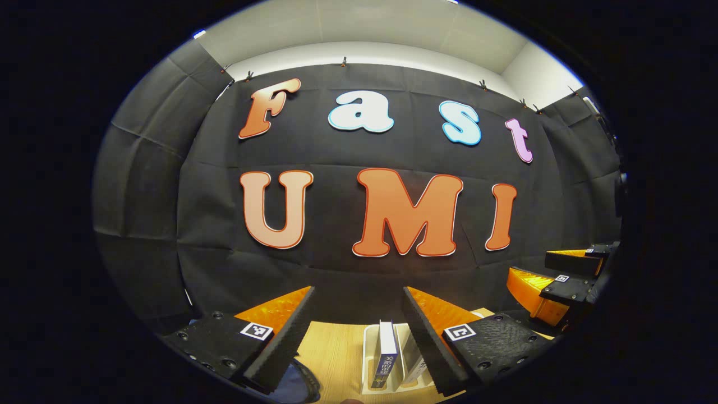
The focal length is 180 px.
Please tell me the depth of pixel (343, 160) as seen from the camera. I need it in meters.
about 0.573 m
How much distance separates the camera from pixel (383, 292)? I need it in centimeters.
about 57.6 cm
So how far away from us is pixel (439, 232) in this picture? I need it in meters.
about 0.554 m
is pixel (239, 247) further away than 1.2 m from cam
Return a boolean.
false
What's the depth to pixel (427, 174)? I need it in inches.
about 22.2 in
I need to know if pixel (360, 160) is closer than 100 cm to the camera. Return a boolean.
true
